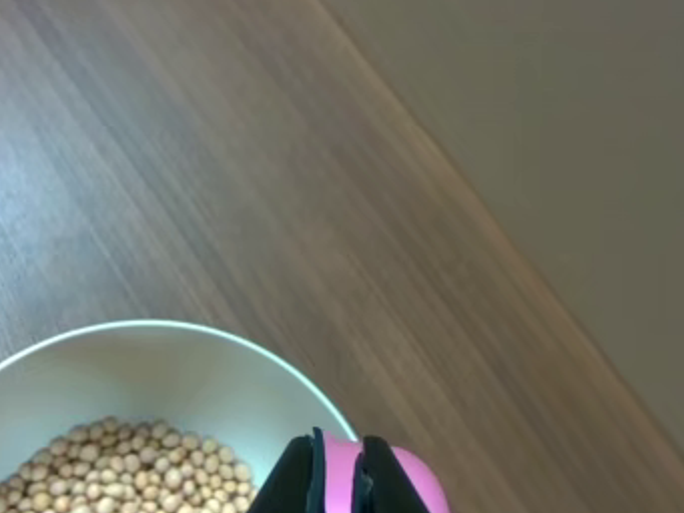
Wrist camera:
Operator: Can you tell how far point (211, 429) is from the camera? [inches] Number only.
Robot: 11.4
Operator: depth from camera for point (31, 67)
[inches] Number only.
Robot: 16.3
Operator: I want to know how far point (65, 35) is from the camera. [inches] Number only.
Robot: 17.3
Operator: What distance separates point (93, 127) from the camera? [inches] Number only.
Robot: 16.1
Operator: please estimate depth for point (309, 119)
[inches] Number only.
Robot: 19.2
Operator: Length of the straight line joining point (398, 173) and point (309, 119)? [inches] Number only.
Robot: 3.1
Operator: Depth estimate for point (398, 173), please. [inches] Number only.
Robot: 19.4
